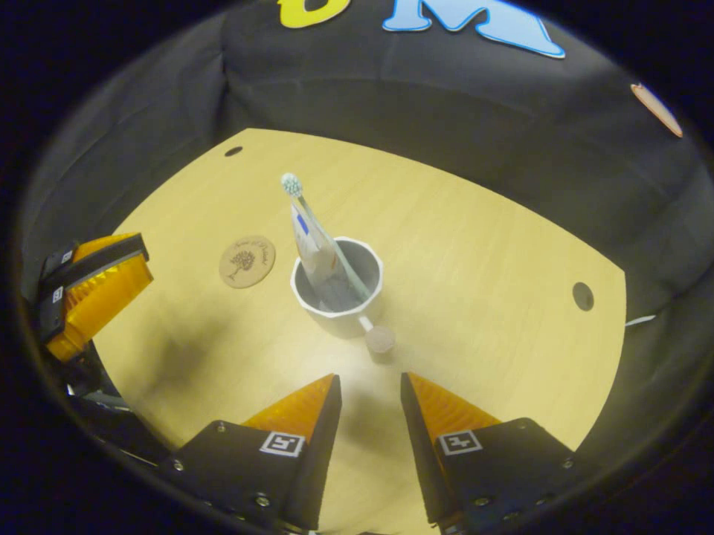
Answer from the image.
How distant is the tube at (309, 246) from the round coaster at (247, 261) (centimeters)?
23.0 centimeters.
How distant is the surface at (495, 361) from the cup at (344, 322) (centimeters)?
19.2 centimeters.
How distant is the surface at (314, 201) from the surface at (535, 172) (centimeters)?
41.6 centimeters.
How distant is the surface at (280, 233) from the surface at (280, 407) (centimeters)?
30.6 centimeters.
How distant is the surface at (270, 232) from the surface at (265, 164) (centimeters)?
25.5 centimeters.
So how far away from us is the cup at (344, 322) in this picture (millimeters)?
188 millimeters.
